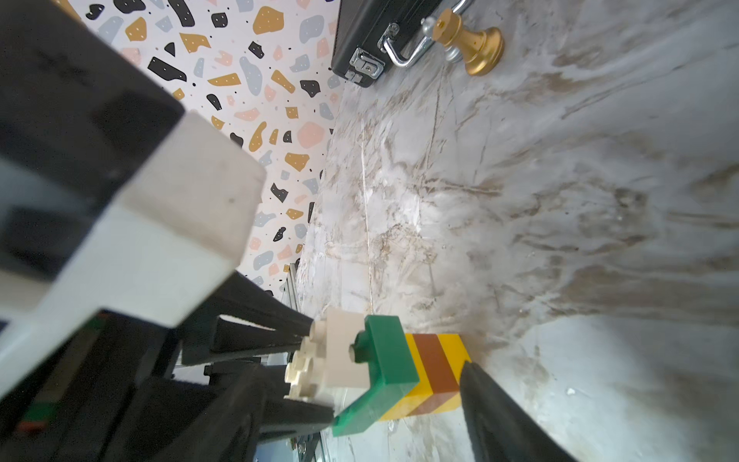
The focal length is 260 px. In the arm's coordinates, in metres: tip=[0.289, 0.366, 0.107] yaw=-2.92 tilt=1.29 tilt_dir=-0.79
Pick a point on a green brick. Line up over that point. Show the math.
Green brick: at (384, 371)
Spot straight below the gripper: (522, 378)
Error right in the image ≈ -0.013 m
Error up in the image ≈ 0.002 m
Image right, in the arm's axes = (cos(yaw), sin(yaw)) = (cos(-2.92), sin(-2.92)) = (-0.976, -0.220)
Image up, in the arm's axes = (-sin(yaw), cos(yaw)) = (0.220, -0.976)
Move = error right × image right + error up × image up = -0.013 × (-0.976, -0.220) + 0.002 × (0.220, -0.976) = (0.013, 0.001) m
New position = tip + move = (0.289, 0.366) + (0.013, 0.001) = (0.302, 0.367) m
Distance to move = √(0.013² + 0.001²) = 0.013 m
Lined up to begin with (within 0.02 m)? 0.013 < 0.02, so yes
